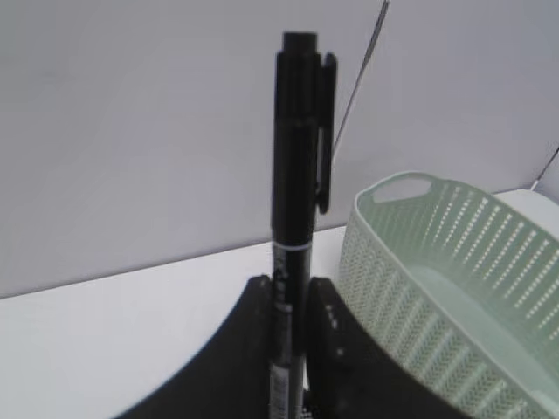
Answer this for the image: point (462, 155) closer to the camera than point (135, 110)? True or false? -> False.
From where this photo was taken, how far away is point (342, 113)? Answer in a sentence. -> Looking through the camera, point (342, 113) is about 34.2 cm away.
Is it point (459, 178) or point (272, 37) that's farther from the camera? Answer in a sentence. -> Of point (459, 178) and point (272, 37), the more distant from the viewpoint is point (459, 178).
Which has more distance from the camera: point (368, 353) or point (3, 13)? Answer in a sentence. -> Comparing point (3, 13) with point (368, 353), the object at greater depth is point (3, 13).
